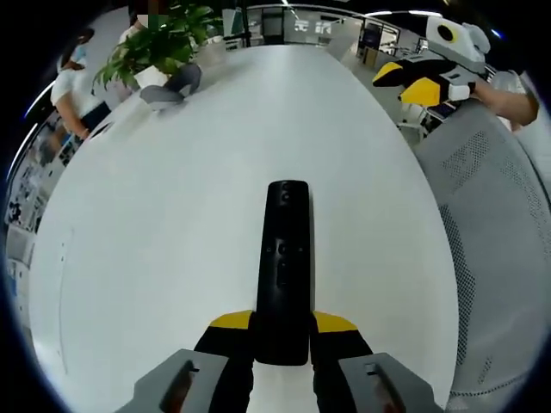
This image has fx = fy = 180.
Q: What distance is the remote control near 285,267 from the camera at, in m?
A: It's about 0.116 meters away.
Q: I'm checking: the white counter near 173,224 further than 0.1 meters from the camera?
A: Yes
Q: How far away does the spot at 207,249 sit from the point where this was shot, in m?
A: 0.149 meters, roughly.
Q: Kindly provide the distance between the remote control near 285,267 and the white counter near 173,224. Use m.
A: It's about 0.125 meters.
